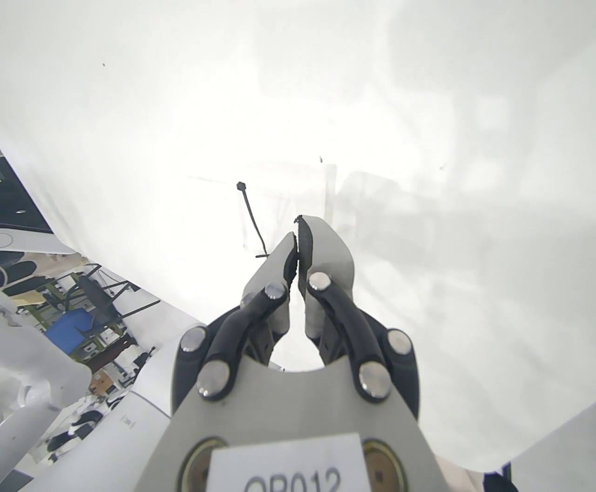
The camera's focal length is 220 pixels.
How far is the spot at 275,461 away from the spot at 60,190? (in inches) 23.8
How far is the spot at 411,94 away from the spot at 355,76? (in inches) 1.3
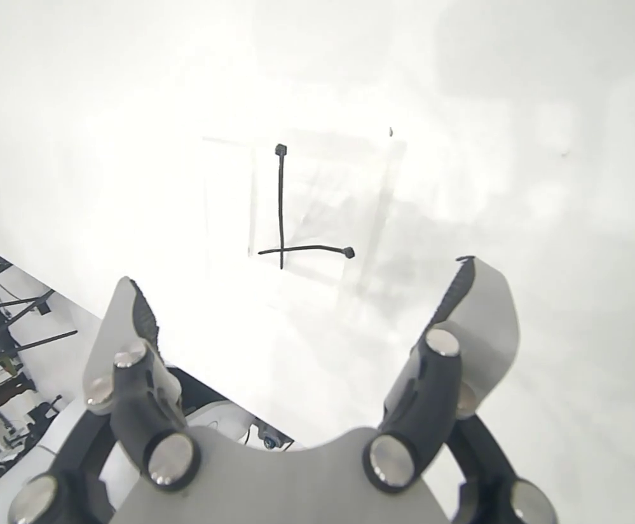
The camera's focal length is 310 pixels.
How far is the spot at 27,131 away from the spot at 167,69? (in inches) 9.2
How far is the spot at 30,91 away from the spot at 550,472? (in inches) 20.4
